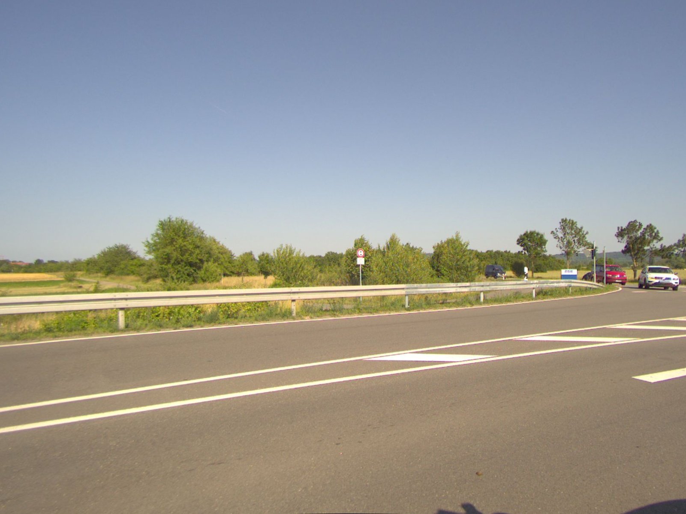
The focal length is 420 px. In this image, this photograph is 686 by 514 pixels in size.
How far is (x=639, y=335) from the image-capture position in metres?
8.37

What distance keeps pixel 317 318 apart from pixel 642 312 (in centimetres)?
993

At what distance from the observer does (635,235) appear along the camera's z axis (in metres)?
69.4

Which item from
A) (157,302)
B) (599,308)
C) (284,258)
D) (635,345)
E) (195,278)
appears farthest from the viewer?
(195,278)

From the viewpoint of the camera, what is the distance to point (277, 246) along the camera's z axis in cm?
4213

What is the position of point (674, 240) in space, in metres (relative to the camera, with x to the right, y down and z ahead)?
(47.87, -2.27, 59.92)

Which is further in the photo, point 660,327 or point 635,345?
point 660,327

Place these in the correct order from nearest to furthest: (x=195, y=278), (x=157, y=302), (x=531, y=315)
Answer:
(x=157, y=302)
(x=531, y=315)
(x=195, y=278)

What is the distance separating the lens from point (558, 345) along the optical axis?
23.8 ft

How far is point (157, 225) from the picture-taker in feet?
211

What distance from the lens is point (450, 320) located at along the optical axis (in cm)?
1016

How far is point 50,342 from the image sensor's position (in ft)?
24.1

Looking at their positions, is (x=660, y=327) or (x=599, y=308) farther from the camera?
(x=599, y=308)

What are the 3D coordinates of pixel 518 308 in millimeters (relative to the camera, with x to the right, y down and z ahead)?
(5477, 1539, 13030)

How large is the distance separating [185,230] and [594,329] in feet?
195

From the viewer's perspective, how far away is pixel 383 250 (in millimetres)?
47373

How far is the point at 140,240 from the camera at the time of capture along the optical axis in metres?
61.3

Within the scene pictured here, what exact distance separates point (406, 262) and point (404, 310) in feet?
76.8

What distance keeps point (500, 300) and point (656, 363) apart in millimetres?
9493

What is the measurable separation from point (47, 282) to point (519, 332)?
293 ft

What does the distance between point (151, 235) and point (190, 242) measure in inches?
259

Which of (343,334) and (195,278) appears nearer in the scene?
(343,334)

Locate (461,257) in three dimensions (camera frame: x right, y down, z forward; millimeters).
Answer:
(12061, 2, 42796)
